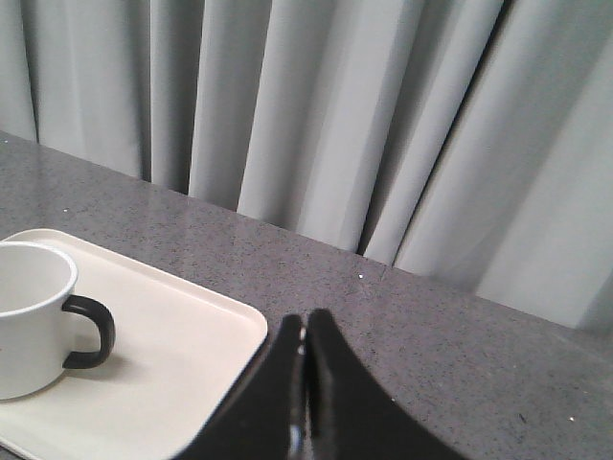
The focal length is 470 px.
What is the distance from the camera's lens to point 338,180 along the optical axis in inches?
24.47

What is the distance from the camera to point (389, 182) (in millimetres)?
629

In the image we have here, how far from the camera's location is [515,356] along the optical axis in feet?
1.711

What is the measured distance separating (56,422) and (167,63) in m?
0.463

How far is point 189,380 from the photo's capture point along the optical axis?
1.315 ft

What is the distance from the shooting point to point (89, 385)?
378 millimetres

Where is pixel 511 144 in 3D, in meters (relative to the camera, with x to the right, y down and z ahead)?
(0.244, -0.087, 0.556)

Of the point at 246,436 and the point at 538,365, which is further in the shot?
the point at 538,365

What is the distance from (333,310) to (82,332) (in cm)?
25.3

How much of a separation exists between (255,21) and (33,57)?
365 mm

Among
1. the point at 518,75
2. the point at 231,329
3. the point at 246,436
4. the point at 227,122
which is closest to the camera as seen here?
the point at 246,436

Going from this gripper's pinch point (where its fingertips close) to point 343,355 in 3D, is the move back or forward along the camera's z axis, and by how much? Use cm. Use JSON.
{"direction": "back", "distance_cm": 2.7}

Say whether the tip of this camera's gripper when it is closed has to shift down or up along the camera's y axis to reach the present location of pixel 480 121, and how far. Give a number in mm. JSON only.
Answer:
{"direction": "up", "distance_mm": 142}

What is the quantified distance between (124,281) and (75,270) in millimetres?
131

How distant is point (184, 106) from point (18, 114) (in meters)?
0.282

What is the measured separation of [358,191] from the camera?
61.2 cm

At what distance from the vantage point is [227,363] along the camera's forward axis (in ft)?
1.394

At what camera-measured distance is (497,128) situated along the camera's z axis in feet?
1.771

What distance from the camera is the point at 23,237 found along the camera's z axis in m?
0.520

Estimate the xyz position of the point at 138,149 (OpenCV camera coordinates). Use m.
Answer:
(-0.250, -0.104, 0.716)

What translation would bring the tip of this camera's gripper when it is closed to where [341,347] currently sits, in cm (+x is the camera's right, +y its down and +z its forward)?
(0.4, -0.7, -2.3)

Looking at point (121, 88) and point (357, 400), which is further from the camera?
point (121, 88)

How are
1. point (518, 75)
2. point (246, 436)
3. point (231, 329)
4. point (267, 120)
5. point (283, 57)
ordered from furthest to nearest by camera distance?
point (267, 120)
point (283, 57)
point (518, 75)
point (231, 329)
point (246, 436)

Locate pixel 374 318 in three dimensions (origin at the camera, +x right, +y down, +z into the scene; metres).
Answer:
(0.079, 0.112, 0.531)

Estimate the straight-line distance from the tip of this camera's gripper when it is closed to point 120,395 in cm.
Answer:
31.7

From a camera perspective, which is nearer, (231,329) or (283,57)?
(231,329)

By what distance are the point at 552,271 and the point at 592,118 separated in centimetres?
19.1
